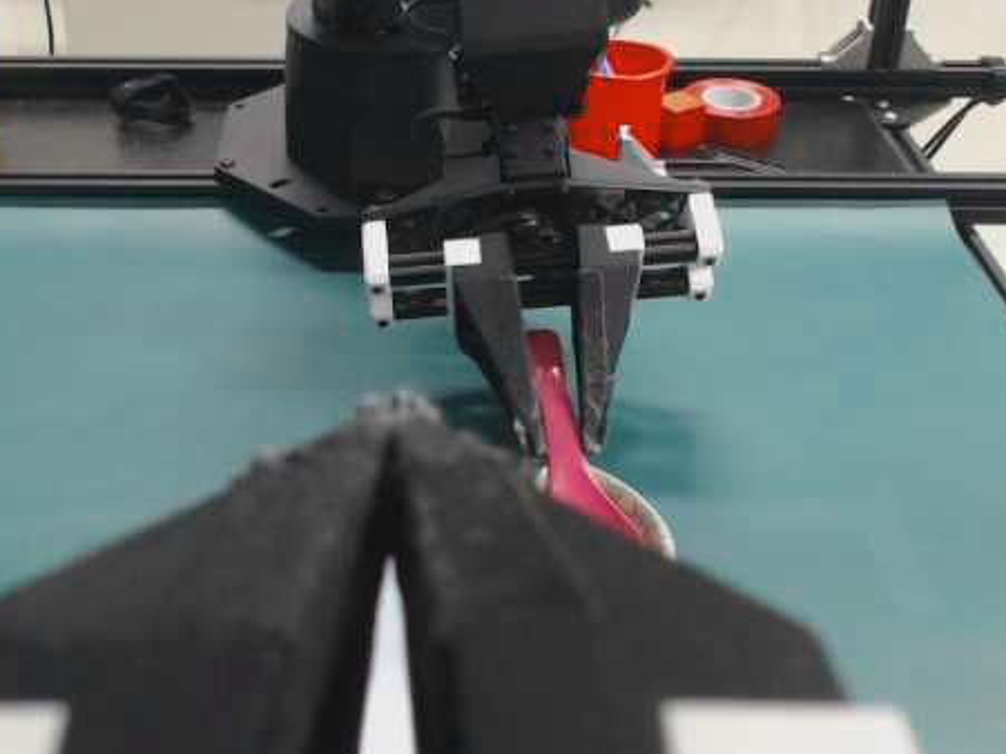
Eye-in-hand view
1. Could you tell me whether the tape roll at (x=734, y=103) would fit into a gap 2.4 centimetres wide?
no
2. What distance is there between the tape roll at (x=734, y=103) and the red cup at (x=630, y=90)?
Just about 9.7 centimetres.
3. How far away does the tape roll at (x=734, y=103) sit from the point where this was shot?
The depth is 87.2 centimetres.
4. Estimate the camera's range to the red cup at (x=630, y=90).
The red cup at (x=630, y=90) sits about 81.0 centimetres away.
